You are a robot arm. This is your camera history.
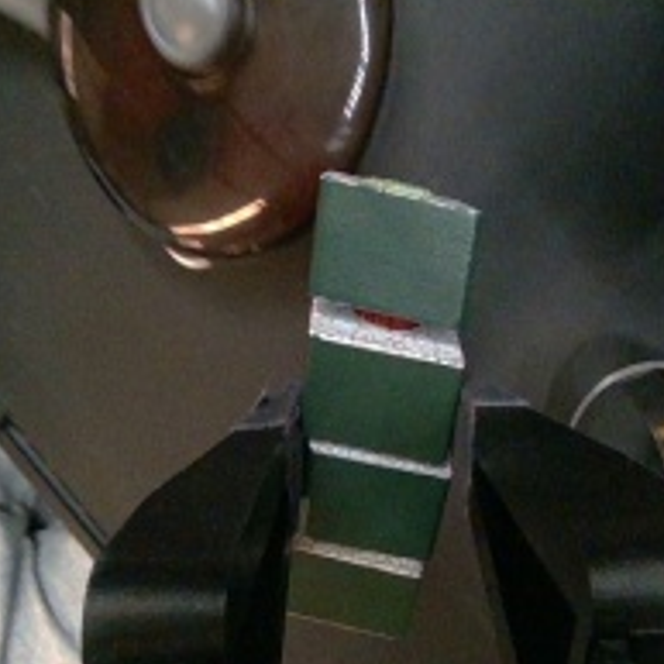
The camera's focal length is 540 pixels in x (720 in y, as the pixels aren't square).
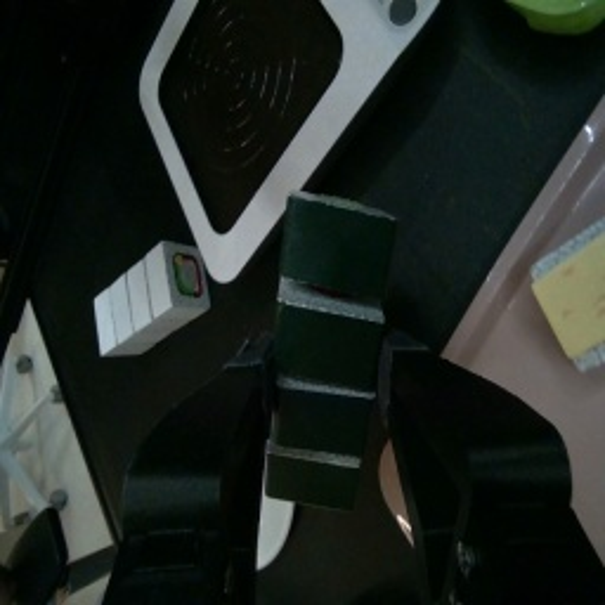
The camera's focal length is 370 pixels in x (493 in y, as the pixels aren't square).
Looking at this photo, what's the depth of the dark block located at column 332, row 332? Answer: Roughly 4.9 in from the viewpoint.
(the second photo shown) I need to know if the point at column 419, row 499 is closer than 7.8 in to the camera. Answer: yep
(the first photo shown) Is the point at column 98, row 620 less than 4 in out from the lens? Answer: yep
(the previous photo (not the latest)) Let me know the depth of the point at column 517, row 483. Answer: Approximately 3.7 in.
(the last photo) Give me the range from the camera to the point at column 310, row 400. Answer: 5.1 in or so.
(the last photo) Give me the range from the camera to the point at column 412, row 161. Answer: About 7.5 in.
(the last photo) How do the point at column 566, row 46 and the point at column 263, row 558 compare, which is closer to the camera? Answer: The point at column 566, row 46 is nearer the lens.
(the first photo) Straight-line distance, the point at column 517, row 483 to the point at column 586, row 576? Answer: That's roughly 0.9 in.
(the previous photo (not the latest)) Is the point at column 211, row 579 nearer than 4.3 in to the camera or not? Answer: yep
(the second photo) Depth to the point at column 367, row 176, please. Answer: It's roughly 8.1 in from the lens.
